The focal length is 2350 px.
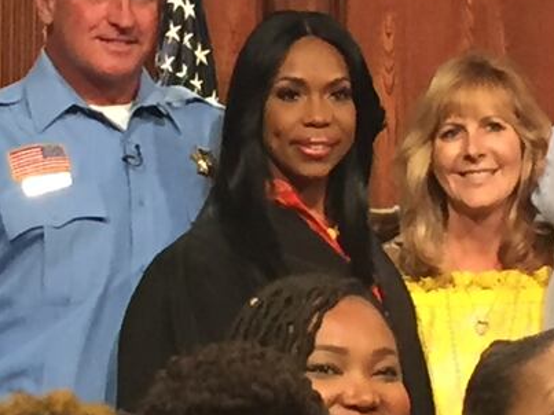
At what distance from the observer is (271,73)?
3786 mm

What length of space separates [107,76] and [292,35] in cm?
33

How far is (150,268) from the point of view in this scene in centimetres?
371

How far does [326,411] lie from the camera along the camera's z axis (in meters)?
2.74

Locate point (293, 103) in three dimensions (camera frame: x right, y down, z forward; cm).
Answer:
(3, -17, 376)

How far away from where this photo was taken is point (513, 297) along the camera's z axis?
4.05 meters

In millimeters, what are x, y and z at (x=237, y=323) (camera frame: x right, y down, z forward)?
(-54, 158, 3191)

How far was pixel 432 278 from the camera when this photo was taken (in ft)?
13.4

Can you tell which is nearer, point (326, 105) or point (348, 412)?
point (348, 412)

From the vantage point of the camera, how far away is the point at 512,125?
409cm

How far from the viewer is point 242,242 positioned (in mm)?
3698

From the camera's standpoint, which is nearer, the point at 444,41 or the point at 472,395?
the point at 472,395

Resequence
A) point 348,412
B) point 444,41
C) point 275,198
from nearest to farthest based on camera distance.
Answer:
point 348,412, point 275,198, point 444,41

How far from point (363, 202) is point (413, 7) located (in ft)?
7.44

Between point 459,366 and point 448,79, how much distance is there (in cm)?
52

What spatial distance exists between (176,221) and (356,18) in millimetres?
2167

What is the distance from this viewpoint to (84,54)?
3908mm

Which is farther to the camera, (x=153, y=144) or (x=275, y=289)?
(x=153, y=144)

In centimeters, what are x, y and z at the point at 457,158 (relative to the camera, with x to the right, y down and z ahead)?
(31, -8, 407)

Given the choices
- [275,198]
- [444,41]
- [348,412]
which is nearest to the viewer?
[348,412]

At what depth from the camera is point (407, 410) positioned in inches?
126

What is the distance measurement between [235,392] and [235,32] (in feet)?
11.1

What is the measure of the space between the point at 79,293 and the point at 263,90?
1.47 feet
